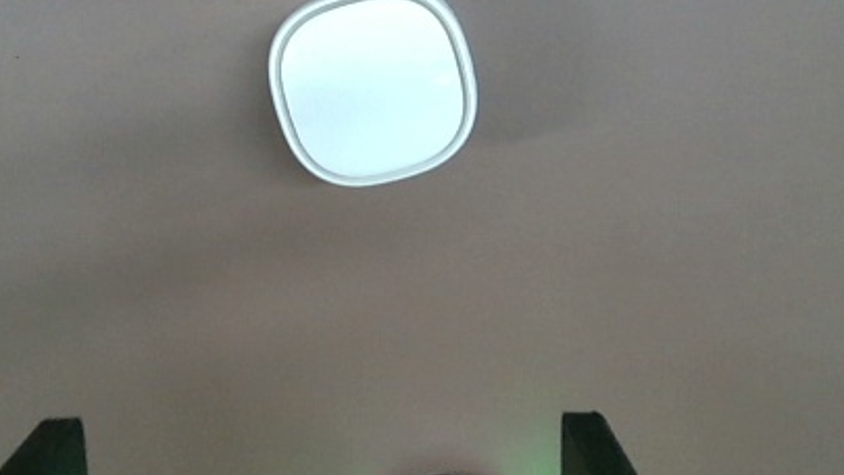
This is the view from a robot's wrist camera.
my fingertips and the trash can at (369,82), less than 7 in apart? no
